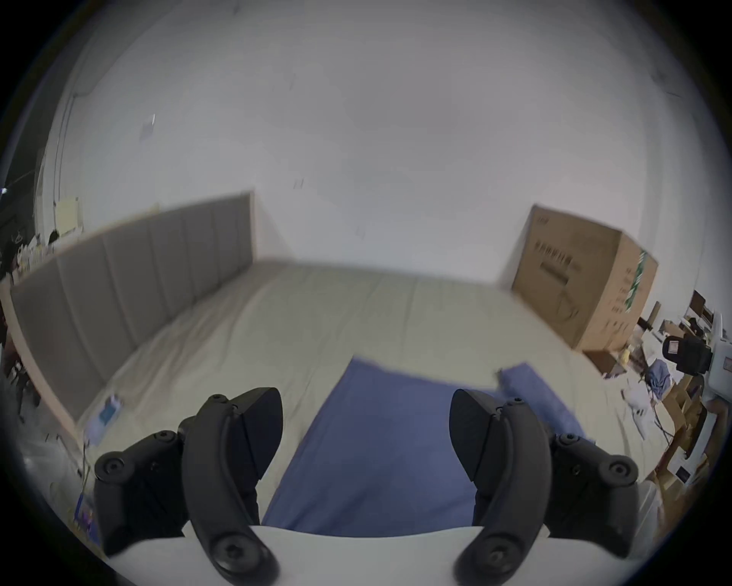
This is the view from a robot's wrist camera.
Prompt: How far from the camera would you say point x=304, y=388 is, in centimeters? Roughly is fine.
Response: 42

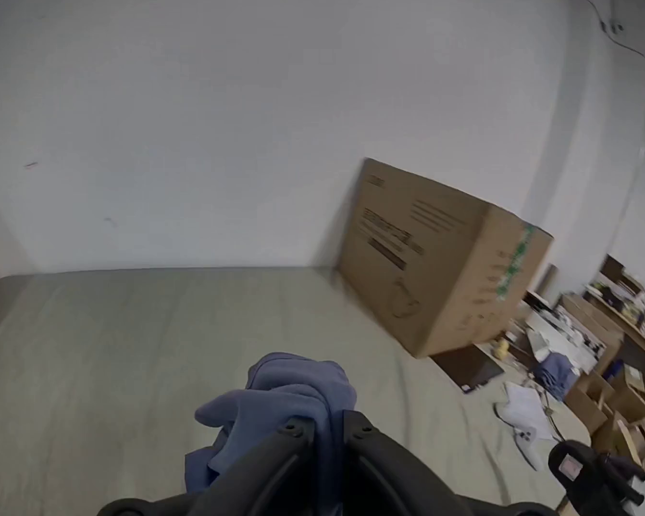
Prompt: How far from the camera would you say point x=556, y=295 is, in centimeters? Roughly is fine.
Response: 202

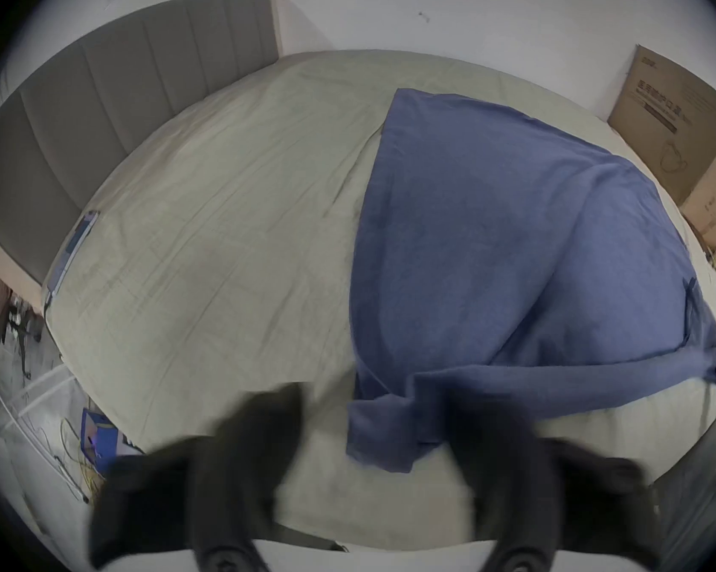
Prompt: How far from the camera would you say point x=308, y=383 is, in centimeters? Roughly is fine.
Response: 12

